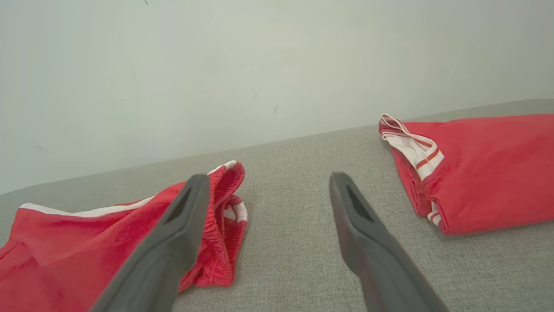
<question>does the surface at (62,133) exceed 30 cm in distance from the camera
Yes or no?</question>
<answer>Yes</answer>
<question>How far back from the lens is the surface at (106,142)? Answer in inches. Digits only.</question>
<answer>25.9</answer>
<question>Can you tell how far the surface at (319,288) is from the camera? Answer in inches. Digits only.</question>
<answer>8.4</answer>
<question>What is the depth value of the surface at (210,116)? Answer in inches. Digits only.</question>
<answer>24.0</answer>
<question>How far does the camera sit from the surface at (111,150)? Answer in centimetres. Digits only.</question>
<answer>66.6</answer>
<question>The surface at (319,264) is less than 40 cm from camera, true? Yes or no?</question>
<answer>Yes</answer>
